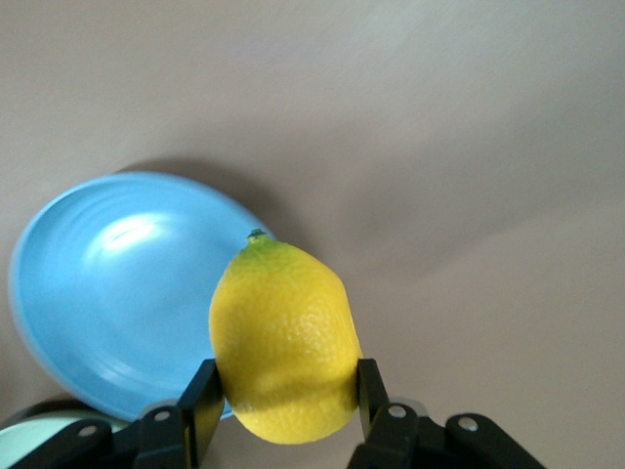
Estimate the true distance between the blue plate located at [107, 283] and the lemon located at [283, 337]. Use mm. Roughly is fine.

199

i need the depth for the blue plate located at [107, 283]
Use mm. Roughly is fine.

277

What's the distance from my viewpoint to pixel [5, 147]? Use mm. Roughly is fine.

253

Does pixel [272, 328] or pixel [585, 226] sit farther from the camera?

pixel [585, 226]

does pixel [180, 247] sit closer to the lens than pixel [260, 342] does

No.

Is pixel [13, 254] or the lemon located at [283, 337] the nearer one?

lemon located at [283, 337]

What's the camera depth reading for pixel [196, 241]? Use mm. Roughly is fine.

263

